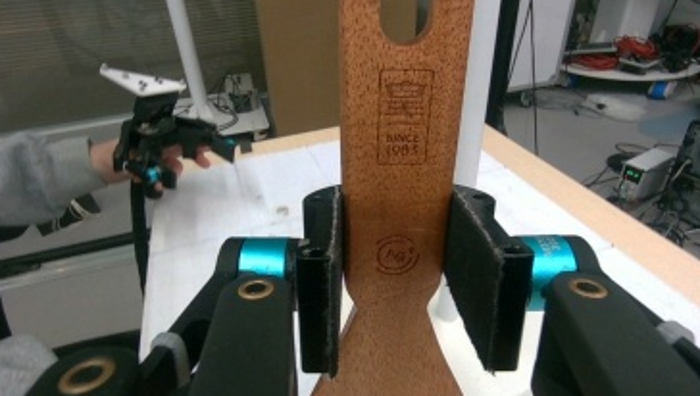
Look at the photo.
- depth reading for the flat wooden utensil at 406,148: 91 mm
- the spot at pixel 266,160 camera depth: 684 mm
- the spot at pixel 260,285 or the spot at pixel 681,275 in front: the spot at pixel 260,285
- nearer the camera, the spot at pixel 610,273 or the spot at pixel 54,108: the spot at pixel 610,273
